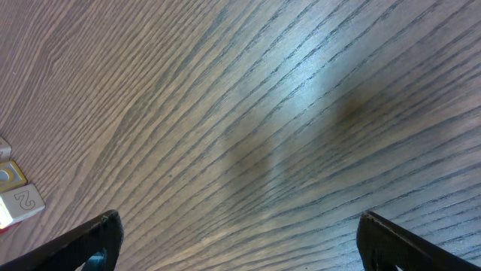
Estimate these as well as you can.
1. Measure how far the block at (x=22, y=203) is from the gripper's fingertips. (in cm)
The fingertips are 27.4 cm from the block at (x=22, y=203).
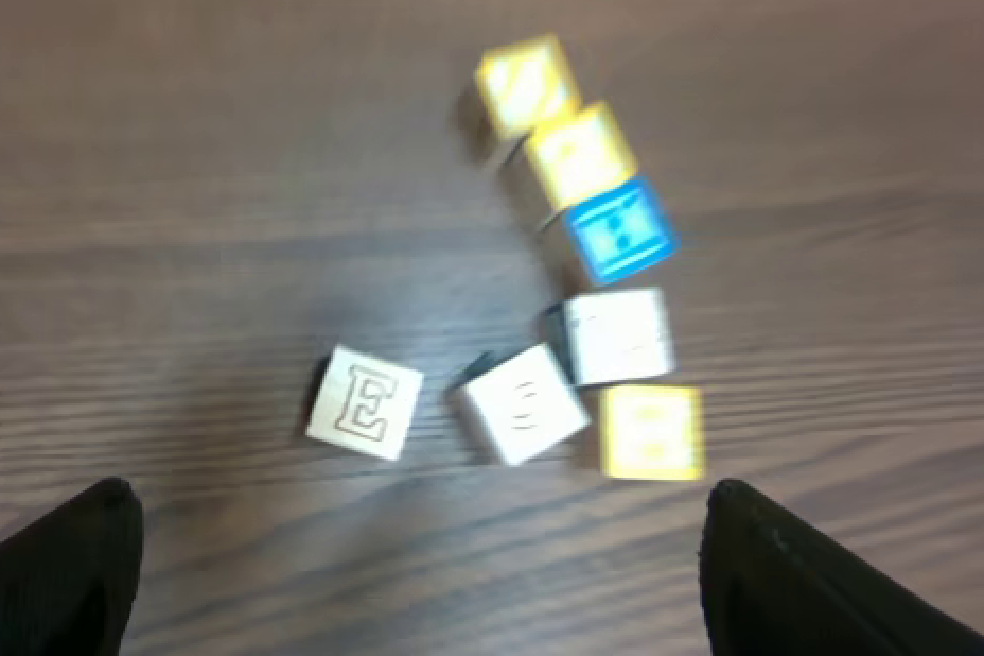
2. Measure how far the block at (x=370, y=387) is from the gripper's fingertips. (in cm)
The fingertips are 12.5 cm from the block at (x=370, y=387).
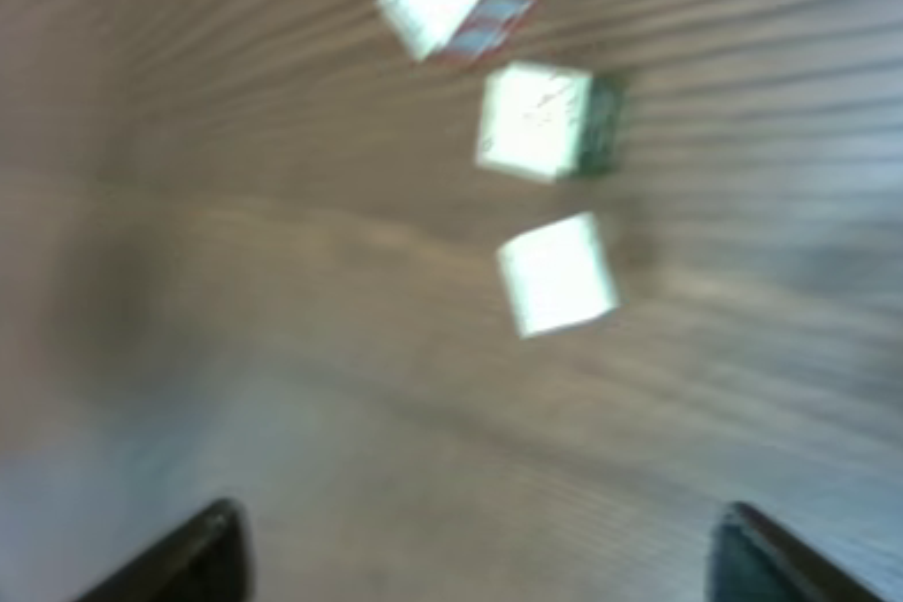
3. Measure how far the block at (x=552, y=258) is from the gripper's fingertips. (in cm)
The fingertips are 13.9 cm from the block at (x=552, y=258).
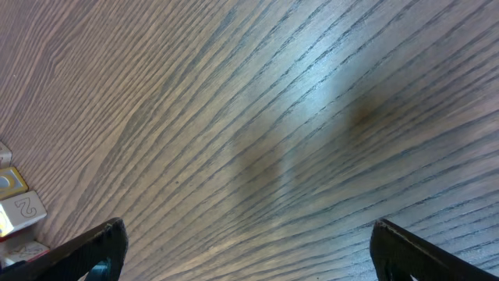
4. Measure how far the block at (x=23, y=211) is from the gripper's fingertips. (in cm)
The fingertips are 27.4 cm from the block at (x=23, y=211).
